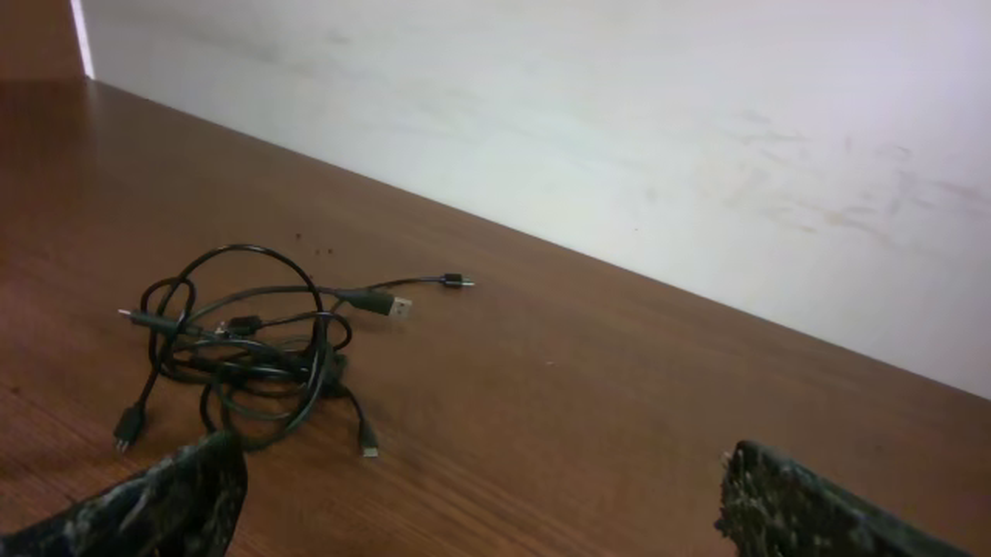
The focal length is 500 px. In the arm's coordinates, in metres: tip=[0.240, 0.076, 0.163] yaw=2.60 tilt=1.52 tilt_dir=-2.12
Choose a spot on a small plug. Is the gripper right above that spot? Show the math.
Small plug: at (132, 418)
Going straight down, the gripper lands: below the picture
Offset right in the picture ≈ -0.178 m
Offset up in the picture ≈ 0.146 m
Picture right, in the arm's axes = (cos(yaw), sin(yaw)) = (cos(2.60), sin(2.60)) = (-0.857, 0.516)
Picture up, in the arm's axes = (-sin(yaw), cos(yaw)) = (-0.516, -0.857)
Move = offset right × picture right + offset up × picture up = -0.178 × (-0.857, 0.516) + 0.146 × (-0.516, -0.857) = (0.077, -0.217) m
New position = tip + move = (0.240, 0.076) + (0.077, -0.217) = (0.317, -0.141) m
Distance to move = √(0.077² + (-0.217)²) = 0.230 m
Lined up (within 0.02 m)? 0.230 ≥ 0.02, so no
